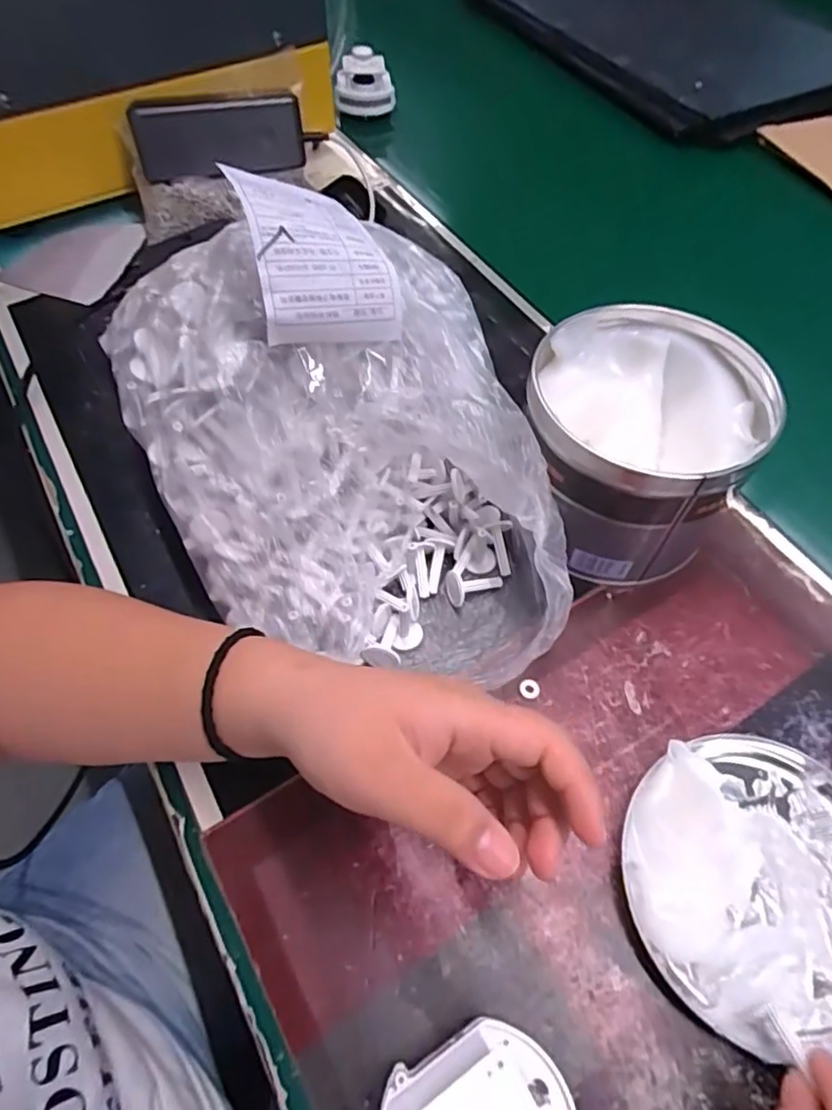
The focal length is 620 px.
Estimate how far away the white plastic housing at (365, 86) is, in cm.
68.5
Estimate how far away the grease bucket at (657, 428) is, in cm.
36.2
